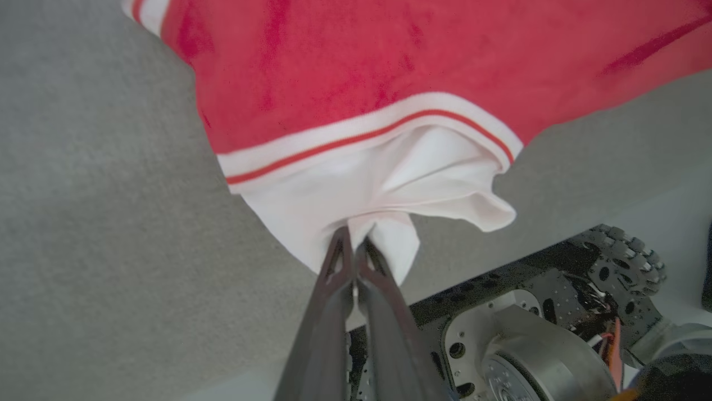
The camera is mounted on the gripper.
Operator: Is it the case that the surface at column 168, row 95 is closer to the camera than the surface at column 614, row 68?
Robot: yes
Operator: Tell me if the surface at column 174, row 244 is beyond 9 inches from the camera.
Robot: no
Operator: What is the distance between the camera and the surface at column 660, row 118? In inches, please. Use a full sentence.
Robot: The range from the camera to the surface at column 660, row 118 is 7 inches.
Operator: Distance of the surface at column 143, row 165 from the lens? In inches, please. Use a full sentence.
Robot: The z-distance from the camera to the surface at column 143, row 165 is 5 inches.
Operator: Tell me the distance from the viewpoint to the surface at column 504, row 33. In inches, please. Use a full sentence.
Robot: From the viewpoint of this photo, the surface at column 504, row 33 is 6 inches away.
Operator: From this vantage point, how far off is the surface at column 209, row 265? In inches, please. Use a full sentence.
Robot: From the look of it, the surface at column 209, row 265 is 6 inches from the camera.
